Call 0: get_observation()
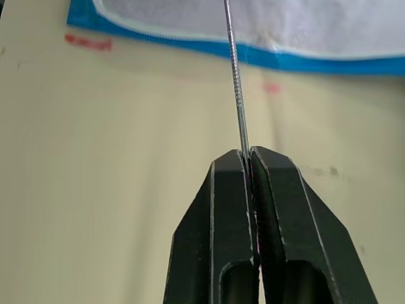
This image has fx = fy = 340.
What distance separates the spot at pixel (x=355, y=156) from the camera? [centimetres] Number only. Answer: 17.1
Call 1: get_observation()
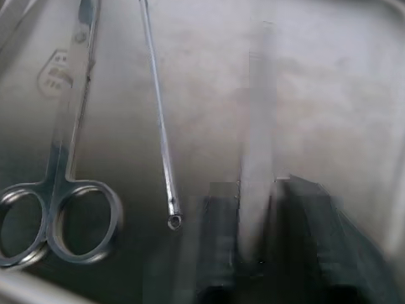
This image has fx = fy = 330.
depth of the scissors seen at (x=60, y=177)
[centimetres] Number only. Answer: 11.3
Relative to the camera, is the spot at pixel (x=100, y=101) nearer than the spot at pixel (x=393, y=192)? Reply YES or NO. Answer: NO
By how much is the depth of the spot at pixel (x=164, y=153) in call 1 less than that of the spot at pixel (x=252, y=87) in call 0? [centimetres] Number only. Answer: 5.4
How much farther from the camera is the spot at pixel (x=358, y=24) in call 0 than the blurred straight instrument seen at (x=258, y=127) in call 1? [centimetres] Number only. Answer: 6.4
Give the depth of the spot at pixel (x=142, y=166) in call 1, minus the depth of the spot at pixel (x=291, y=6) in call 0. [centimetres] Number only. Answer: -6.2
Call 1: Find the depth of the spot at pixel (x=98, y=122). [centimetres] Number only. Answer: 12.1
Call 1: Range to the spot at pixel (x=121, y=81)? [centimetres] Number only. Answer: 12.7
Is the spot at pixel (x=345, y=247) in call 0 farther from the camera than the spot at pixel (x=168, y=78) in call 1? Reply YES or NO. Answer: NO
